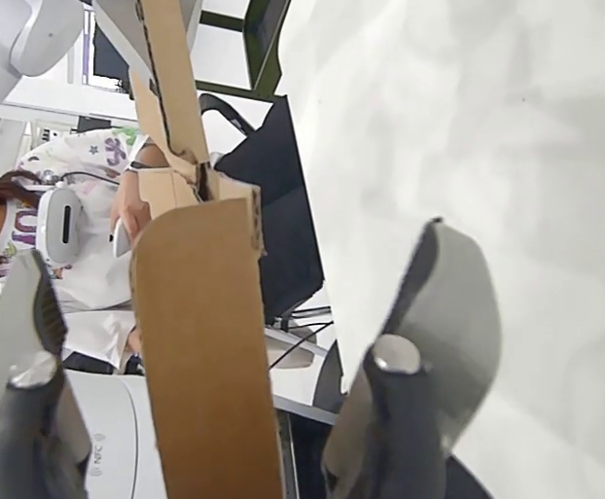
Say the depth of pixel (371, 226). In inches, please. ~15.3 in
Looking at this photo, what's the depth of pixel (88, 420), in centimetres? ~42.3 cm
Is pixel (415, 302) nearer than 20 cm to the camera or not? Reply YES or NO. YES
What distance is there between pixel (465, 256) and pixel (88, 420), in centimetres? ~43.7 cm
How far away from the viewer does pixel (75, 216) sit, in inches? ~33.7 in
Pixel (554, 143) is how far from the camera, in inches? ~9.0 in
